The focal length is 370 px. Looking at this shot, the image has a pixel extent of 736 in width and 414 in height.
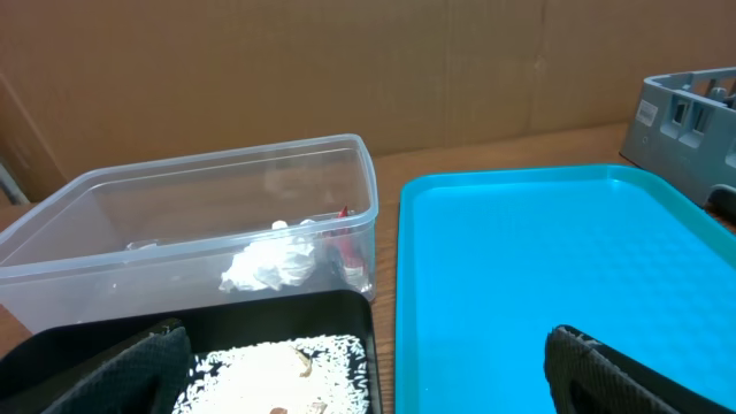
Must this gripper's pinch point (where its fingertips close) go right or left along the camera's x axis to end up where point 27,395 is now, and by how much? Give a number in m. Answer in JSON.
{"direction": "left", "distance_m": 0.052}

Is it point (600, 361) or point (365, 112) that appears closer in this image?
point (600, 361)

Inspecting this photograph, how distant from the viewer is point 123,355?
7.1 cm

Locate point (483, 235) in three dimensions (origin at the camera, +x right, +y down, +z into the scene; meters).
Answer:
(0.121, 0.028, 0.395)

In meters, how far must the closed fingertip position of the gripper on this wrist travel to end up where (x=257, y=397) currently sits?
0.204

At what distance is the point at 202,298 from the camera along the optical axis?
296 mm

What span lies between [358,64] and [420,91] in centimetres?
10.3

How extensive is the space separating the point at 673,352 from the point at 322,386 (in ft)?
0.810

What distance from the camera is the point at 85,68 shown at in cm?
52.3

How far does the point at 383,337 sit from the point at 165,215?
30.6 centimetres

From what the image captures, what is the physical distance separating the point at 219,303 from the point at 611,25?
637 millimetres

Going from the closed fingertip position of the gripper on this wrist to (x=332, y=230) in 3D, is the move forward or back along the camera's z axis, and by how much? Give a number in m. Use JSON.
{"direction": "forward", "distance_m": 0.174}

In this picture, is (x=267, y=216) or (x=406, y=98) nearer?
(x=267, y=216)

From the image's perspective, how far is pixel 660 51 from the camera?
570 millimetres

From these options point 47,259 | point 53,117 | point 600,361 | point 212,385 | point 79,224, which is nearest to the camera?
point 600,361

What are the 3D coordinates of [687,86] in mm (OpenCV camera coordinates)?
(431, -165, 501)

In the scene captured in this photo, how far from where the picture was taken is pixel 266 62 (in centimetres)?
53.3

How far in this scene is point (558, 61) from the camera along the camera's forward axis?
56.5cm

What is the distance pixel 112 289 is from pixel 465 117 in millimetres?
516

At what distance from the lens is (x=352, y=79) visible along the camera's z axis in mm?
554

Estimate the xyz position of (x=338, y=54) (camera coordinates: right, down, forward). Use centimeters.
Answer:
(-4.4, -22.0, 53.4)

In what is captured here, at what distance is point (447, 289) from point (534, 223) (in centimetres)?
14.1

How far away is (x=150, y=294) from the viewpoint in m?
0.291

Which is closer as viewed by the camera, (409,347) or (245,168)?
(409,347)

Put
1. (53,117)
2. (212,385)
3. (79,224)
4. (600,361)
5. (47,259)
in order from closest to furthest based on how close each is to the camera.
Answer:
(600,361), (212,385), (47,259), (79,224), (53,117)

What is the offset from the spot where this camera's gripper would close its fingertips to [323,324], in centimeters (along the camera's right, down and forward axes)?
(-3.5, 5.9, 20.1)

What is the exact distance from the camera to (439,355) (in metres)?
0.277
